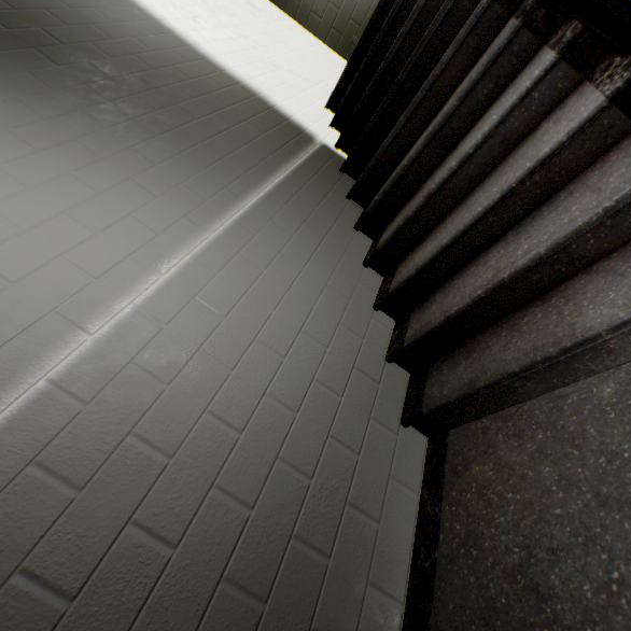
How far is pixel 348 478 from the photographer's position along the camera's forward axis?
146 cm

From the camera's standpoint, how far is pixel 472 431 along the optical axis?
5.05 ft

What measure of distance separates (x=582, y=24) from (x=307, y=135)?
82.4 inches

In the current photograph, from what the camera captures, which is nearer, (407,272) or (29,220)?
(29,220)

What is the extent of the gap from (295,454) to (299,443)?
2.0 inches

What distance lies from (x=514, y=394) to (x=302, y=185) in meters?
1.88

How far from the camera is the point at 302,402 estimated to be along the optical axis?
5.07 ft

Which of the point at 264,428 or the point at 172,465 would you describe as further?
the point at 264,428

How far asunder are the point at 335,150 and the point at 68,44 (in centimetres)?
198

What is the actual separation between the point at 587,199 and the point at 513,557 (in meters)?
1.18

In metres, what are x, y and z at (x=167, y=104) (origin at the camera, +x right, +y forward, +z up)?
(-0.98, 2.22, 1.40)

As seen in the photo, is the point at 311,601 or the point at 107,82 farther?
the point at 107,82

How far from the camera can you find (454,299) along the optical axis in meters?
1.61

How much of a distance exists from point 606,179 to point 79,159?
2.23 meters

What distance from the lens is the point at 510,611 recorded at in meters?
1.00

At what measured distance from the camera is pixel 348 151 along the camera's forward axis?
3.04 metres

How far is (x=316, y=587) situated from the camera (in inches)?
47.3

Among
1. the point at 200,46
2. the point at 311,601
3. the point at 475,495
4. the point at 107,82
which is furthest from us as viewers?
the point at 200,46

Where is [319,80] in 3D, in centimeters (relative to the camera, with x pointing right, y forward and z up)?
(4, 376, 263)

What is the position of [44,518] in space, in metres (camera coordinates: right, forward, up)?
(-0.76, 0.97, -0.56)

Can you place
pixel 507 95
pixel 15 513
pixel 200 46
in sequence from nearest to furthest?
1. pixel 15 513
2. pixel 507 95
3. pixel 200 46

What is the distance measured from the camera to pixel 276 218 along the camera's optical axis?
2.13m

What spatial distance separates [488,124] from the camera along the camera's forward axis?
1555mm
